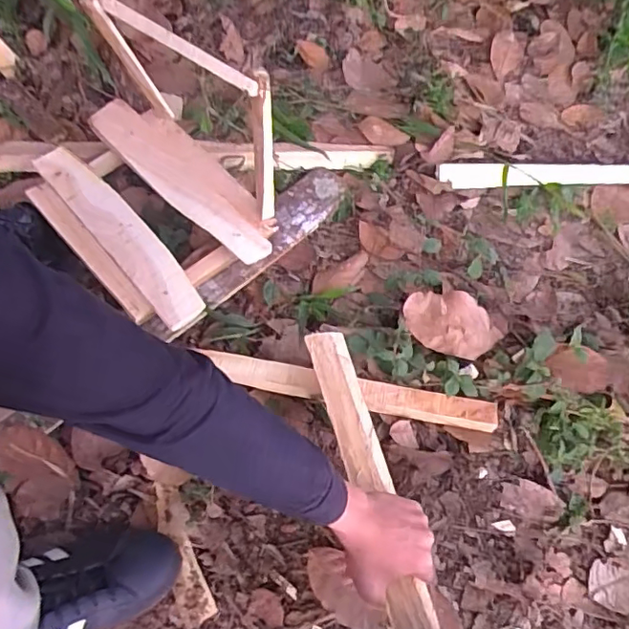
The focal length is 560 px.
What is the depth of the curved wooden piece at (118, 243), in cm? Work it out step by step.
Opposite edges: (53, 151), (194, 319)
Real span ≈ 32.2 cm
Span in the image = √((194 - 53)² + (319 - 151)²) = 219 px
Distance from the camera = focal length × real span / span in the image = 560 × 32.2 / 219 = 82.3 cm
